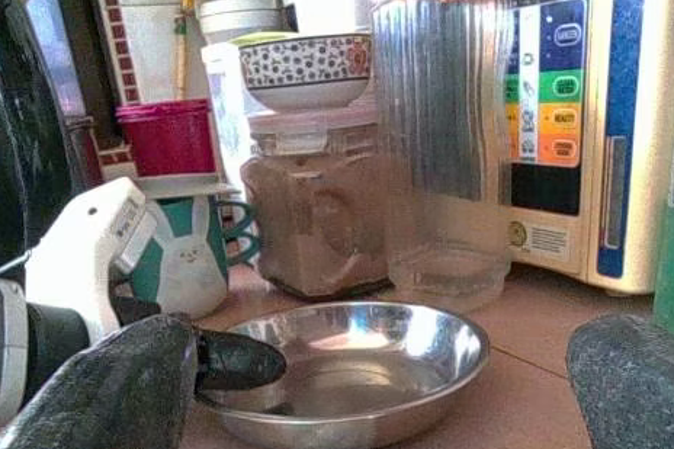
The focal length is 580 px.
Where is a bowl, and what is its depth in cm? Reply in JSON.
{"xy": [295, 73], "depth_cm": 40.4}
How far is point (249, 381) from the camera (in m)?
0.295
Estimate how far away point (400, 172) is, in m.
0.425
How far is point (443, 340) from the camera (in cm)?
33.5
